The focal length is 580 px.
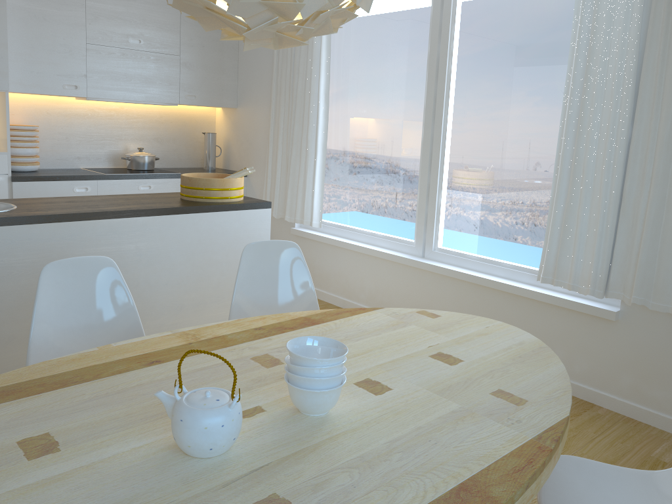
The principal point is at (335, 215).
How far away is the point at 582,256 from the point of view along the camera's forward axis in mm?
3048

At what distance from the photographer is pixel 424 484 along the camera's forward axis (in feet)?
3.74

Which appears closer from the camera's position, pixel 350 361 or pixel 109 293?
pixel 350 361

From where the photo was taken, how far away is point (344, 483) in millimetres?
1128

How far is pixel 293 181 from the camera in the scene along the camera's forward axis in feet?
15.7

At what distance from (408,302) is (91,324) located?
2449 millimetres

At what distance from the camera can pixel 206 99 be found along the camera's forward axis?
533 centimetres

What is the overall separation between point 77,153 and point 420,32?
3.07 m

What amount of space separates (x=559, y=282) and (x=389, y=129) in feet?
5.61

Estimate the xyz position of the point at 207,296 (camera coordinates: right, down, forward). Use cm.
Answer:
(-73, 46, 330)

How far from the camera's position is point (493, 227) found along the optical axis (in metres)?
3.67

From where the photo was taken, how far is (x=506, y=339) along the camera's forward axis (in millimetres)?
1980

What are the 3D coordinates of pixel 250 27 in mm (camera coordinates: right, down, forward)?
(-186, -408, 1263)

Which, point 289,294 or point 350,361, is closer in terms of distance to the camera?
point 350,361

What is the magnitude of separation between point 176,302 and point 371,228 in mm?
1770

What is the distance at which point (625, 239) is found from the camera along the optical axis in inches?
115

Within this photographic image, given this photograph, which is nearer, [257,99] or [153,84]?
[153,84]

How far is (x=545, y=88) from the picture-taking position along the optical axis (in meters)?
3.36

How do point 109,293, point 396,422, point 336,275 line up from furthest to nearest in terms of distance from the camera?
point 336,275, point 109,293, point 396,422

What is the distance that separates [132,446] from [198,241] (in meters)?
2.04

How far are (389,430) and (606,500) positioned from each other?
2.33 ft

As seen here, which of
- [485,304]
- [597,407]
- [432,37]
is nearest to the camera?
[597,407]

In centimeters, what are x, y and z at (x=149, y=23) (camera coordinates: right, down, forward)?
(-156, -161, 487)
